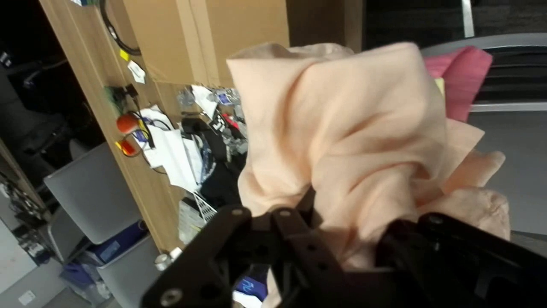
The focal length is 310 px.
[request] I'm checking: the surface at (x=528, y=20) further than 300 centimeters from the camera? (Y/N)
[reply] N
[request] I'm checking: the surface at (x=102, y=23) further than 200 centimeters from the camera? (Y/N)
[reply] N
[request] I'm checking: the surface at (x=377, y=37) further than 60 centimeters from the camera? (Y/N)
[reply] Y
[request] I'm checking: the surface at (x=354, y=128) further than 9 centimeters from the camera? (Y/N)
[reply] Y
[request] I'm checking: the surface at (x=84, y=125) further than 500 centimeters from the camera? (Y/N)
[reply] N
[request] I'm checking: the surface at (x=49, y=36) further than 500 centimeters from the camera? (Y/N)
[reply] N
